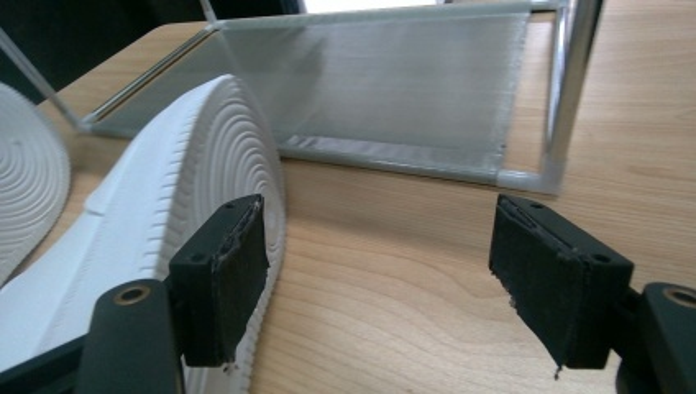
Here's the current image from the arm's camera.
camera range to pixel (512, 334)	16.7 centimeters
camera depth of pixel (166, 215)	12.5 centimeters
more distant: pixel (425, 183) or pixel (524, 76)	pixel (524, 76)
